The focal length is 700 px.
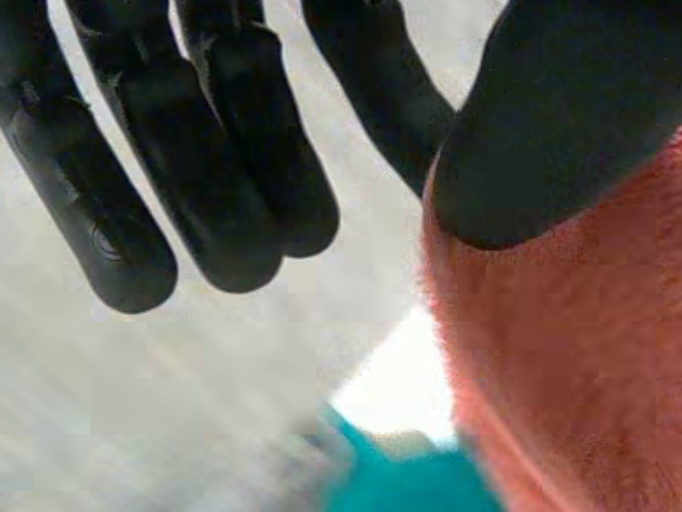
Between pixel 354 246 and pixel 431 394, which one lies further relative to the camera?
pixel 354 246

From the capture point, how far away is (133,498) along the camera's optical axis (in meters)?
0.632

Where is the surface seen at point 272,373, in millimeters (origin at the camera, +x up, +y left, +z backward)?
(-112, 65, -652)

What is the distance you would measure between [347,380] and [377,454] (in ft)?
0.815

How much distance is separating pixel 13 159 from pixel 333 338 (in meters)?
0.326

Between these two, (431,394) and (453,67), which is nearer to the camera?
(431,394)

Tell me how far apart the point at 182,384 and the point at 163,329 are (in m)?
0.055

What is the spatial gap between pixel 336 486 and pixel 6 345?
375 mm

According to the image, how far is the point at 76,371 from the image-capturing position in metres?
0.613

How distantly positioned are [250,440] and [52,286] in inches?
9.06

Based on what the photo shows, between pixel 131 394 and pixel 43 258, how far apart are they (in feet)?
0.476

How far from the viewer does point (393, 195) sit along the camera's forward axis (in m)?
0.664

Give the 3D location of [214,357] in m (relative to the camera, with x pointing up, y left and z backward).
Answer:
(-0.095, 0.118, -0.639)

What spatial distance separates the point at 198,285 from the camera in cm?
63.1

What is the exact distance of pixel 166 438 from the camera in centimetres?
63.5

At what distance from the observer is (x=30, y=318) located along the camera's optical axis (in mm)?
602

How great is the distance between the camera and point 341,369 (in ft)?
2.184

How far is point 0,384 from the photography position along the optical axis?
60.0 centimetres

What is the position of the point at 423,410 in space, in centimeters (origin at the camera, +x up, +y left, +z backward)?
(-11.8, -6.2, -52.6)

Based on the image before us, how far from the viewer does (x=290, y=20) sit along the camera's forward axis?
24.89 inches
